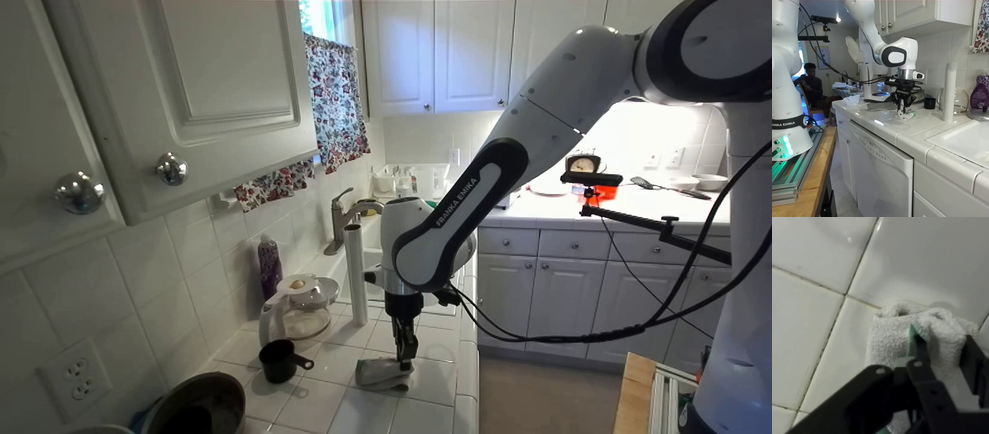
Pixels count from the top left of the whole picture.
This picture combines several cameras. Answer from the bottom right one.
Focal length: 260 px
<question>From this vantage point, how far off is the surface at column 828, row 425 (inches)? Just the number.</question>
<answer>3.5</answer>
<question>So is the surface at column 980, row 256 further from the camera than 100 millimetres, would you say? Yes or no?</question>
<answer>Yes.</answer>
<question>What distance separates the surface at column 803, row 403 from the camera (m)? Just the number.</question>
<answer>0.225</answer>
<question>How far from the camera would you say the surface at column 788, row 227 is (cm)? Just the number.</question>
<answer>16.8</answer>
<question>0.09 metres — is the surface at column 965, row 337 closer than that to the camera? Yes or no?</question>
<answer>No.</answer>
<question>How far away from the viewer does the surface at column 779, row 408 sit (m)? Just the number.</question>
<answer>0.225</answer>
